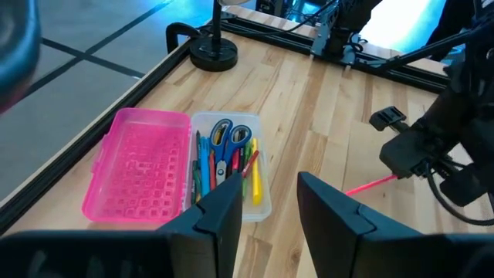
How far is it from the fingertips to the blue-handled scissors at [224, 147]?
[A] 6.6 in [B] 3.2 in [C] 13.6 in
[C] 13.6 in
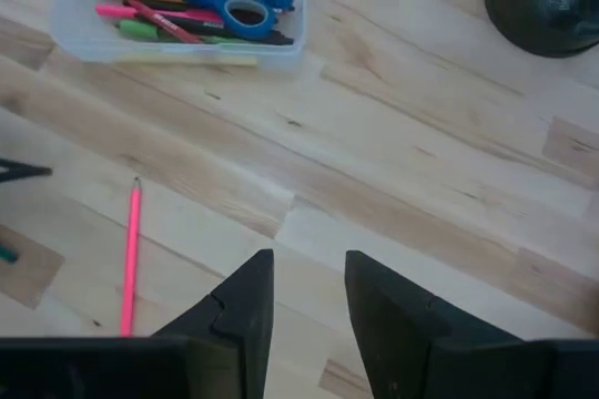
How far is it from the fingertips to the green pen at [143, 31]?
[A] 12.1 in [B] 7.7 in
[A] 12.1 in
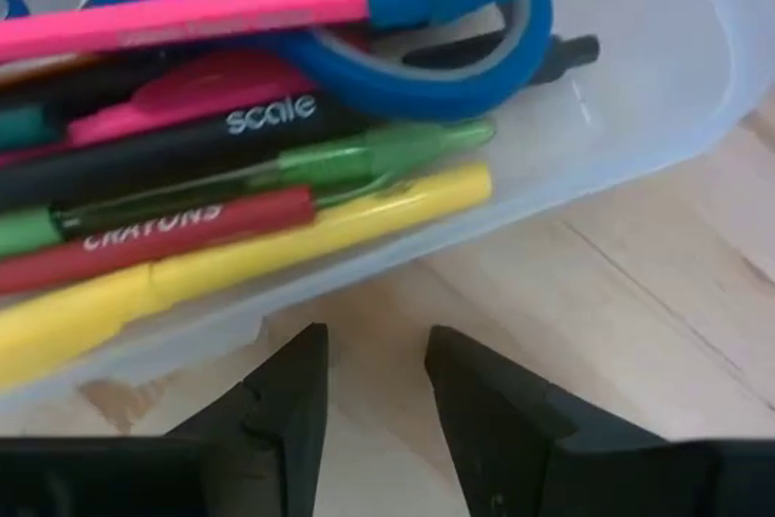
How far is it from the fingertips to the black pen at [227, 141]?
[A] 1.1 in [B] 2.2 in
[B] 2.2 in
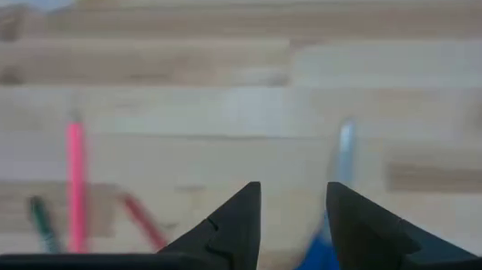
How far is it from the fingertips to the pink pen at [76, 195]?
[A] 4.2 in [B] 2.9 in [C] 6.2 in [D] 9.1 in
[D] 9.1 in
